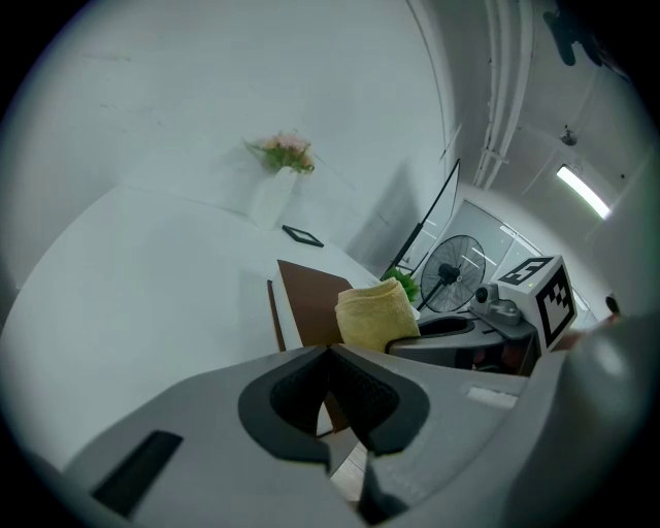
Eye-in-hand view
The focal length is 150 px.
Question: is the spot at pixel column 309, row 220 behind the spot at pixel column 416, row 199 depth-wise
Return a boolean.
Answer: False

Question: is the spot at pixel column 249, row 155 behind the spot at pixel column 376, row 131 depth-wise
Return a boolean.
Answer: False

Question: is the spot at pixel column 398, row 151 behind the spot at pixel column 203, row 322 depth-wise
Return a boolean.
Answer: True

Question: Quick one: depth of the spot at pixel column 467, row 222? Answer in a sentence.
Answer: The spot at pixel column 467, row 222 lies at roughly 2.169 m from the camera.

